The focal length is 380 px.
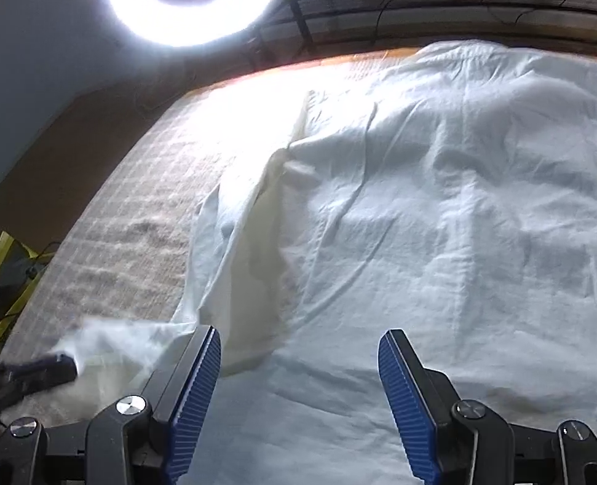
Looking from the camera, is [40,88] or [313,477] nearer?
[313,477]

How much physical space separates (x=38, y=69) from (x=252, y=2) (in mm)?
2317

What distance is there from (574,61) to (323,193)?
1.052 ft

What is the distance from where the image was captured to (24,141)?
1992 mm

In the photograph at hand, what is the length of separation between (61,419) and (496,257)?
40.3 centimetres

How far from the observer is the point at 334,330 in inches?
9.69

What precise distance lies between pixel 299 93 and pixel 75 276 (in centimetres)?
38.1

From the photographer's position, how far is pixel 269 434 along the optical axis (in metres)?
0.215

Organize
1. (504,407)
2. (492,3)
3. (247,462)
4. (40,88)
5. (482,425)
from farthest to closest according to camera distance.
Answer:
(40,88) → (492,3) → (247,462) → (504,407) → (482,425)

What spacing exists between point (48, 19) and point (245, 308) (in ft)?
8.900

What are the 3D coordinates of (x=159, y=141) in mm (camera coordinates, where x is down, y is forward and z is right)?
(-161, 564, -222)

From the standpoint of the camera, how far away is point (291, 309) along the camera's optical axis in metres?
0.267

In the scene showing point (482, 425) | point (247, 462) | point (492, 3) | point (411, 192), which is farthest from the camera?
point (492, 3)

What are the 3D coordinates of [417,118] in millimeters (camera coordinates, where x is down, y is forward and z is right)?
(-110, 316, 107)

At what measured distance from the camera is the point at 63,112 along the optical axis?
2187 millimetres

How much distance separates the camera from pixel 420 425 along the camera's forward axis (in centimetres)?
7.6

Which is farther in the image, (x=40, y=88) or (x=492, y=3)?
(x=40, y=88)

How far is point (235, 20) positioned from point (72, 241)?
0.409 metres

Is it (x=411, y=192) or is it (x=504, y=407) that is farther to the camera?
(x=411, y=192)

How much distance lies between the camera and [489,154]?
28.1 cm

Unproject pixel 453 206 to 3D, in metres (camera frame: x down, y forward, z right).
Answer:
(-0.027, 0.269, 0.117)

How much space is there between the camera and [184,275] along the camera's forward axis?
343 millimetres

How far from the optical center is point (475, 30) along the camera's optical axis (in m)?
1.035
